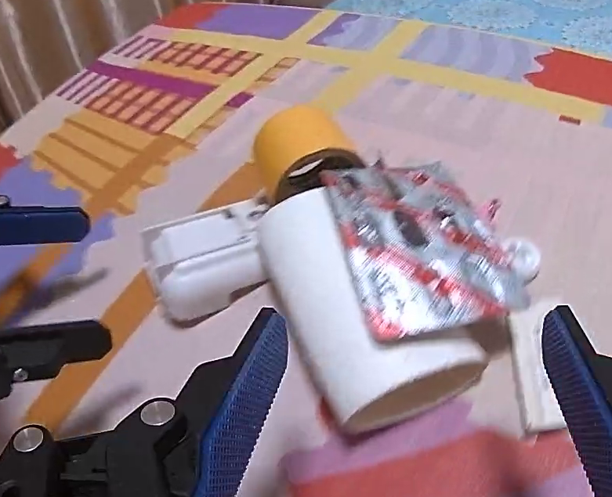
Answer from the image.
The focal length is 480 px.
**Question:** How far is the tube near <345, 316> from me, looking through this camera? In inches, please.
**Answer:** Depth: 6.4 in.

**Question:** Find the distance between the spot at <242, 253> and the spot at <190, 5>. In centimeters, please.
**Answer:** 43.6 cm or so.

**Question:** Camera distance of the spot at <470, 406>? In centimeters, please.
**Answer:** Close to 16.1 cm.

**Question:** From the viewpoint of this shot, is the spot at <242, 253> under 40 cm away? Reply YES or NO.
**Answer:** YES.

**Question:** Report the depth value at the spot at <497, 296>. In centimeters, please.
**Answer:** It's about 15.5 cm away.

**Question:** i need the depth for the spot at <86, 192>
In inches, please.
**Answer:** The spot at <86, 192> sits about 12.1 in away.

